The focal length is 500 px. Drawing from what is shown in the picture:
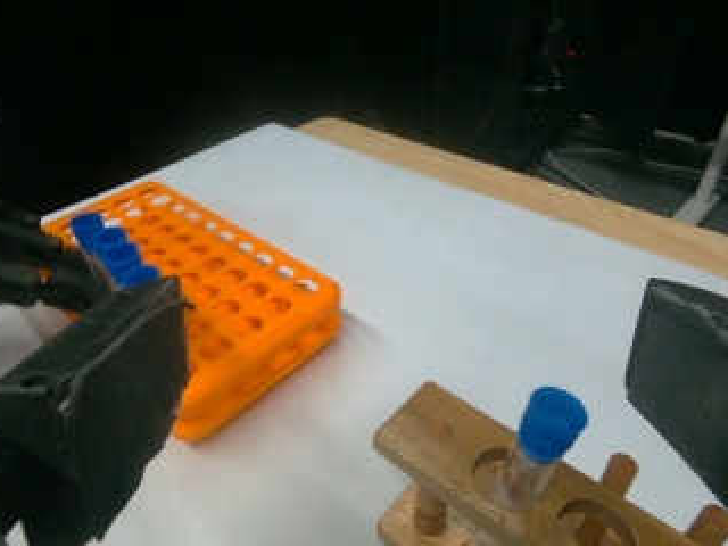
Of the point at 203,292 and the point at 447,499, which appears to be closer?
the point at 447,499

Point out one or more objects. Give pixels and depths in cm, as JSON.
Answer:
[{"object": "wooden rack", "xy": [467, 467], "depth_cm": 16.9}]

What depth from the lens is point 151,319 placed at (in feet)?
0.248

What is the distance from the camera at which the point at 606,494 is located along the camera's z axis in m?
0.159

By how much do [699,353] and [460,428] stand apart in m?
0.118

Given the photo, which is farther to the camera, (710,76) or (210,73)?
(710,76)

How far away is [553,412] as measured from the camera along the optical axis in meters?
0.140

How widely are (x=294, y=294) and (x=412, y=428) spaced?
5.74 inches

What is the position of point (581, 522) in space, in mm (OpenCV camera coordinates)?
(70, 80, 159)

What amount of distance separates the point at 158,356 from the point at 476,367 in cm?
26.2

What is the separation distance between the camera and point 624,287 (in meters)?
0.365

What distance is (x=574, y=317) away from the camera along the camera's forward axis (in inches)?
13.51

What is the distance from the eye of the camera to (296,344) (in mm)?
303

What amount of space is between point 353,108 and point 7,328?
143.6 centimetres

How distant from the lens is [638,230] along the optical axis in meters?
0.453

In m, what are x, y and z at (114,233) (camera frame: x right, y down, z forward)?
(-0.124, -0.020, 0.243)

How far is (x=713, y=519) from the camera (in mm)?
163

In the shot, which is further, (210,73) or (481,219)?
(210,73)
